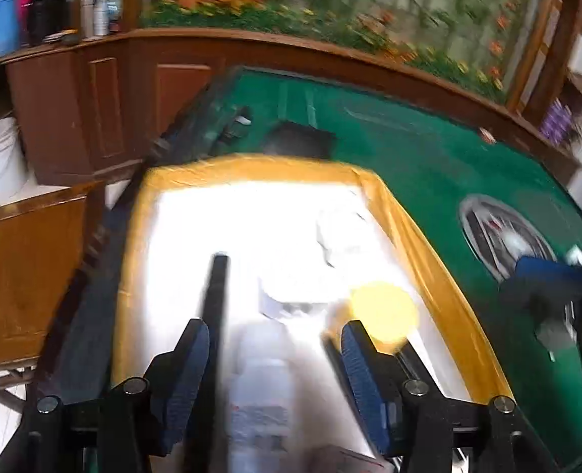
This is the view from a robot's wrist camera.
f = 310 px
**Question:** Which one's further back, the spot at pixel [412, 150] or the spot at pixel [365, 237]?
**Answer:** the spot at pixel [412, 150]

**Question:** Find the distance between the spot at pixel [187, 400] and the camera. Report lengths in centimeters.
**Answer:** approximately 8 cm

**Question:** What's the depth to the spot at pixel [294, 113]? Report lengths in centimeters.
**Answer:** approximately 41 cm

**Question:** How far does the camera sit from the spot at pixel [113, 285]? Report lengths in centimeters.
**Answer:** approximately 17 cm

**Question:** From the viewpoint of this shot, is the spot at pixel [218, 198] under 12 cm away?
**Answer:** no

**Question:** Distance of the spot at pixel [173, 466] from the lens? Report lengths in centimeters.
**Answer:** approximately 11 cm

